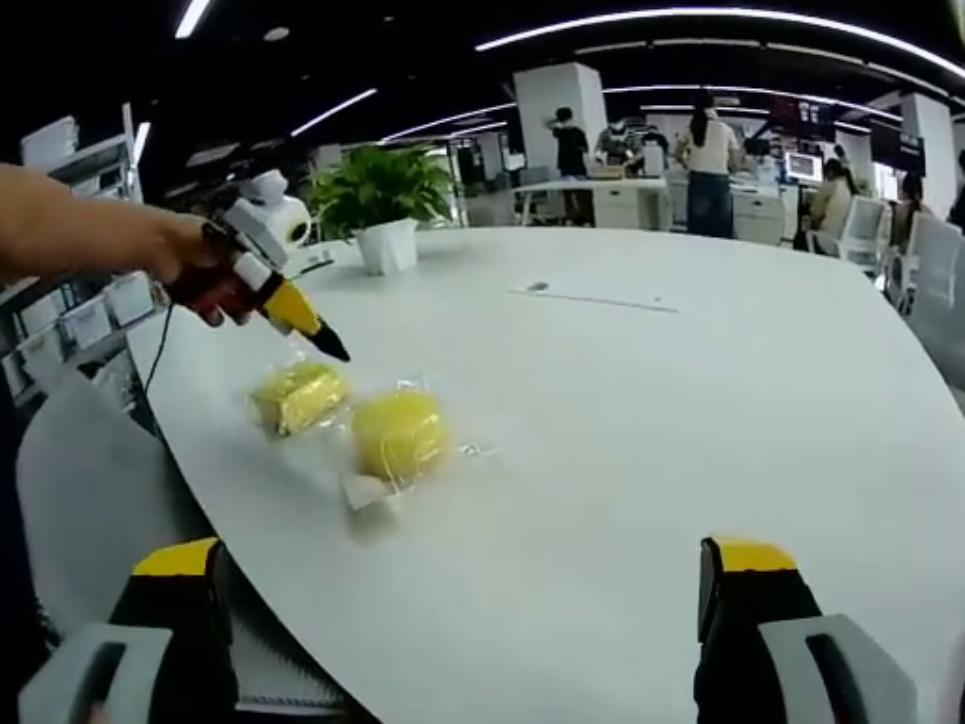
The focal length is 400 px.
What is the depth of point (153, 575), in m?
0.068
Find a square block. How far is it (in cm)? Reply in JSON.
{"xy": [298, 393], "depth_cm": 40.0}
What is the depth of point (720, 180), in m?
2.046
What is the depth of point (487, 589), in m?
0.209
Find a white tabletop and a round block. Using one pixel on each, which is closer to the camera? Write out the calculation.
White tabletop: at (707, 474), depth ≈ 25.3 cm
Round block: at (398, 432), depth ≈ 29.9 cm
Comparison: 25.3 < 29.9
Closer to the camera: white tabletop
